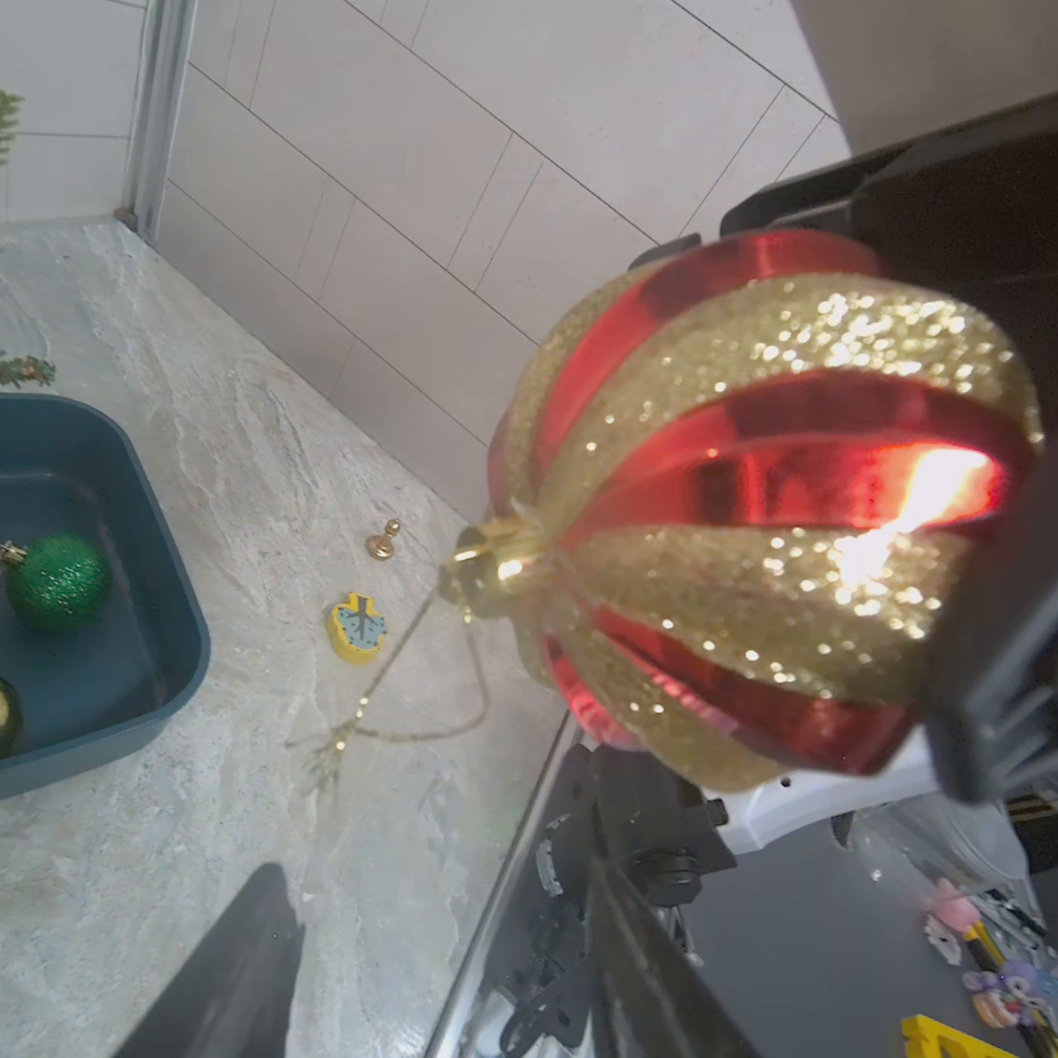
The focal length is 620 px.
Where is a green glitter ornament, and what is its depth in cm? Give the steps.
Pixel: (59, 582)
Edge pixels: (49, 536), (65, 631)
Size in the image = sqrt((65 - 49)^2 + (631 - 536)^2) = 96 px
Actual size: about 5.5 cm
Distance = focal length * actual size / size in the image = 620 * 5.5 / 96 = 35.5 cm
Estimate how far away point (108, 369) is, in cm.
55.7
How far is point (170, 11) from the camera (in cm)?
62.9
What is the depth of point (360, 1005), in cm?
35.3
